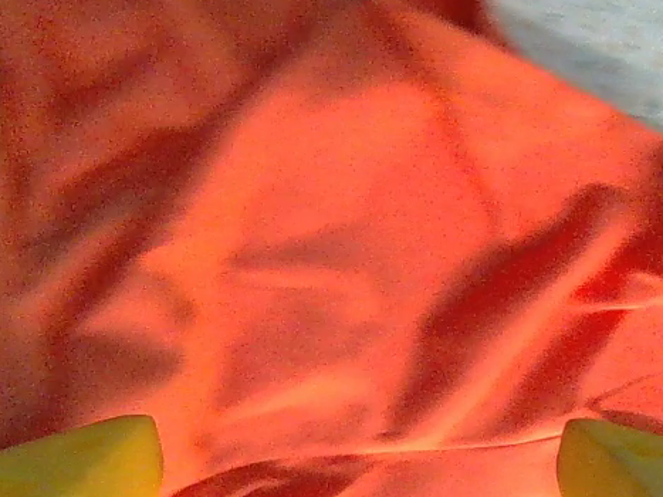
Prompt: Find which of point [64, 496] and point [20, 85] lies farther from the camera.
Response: point [20, 85]

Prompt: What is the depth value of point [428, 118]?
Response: about 15.7 cm

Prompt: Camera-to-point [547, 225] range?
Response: about 16.6 cm

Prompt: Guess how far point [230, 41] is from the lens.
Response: about 14.9 cm

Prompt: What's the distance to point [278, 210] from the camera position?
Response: about 15.6 cm

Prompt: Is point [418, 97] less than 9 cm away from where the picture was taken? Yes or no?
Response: no

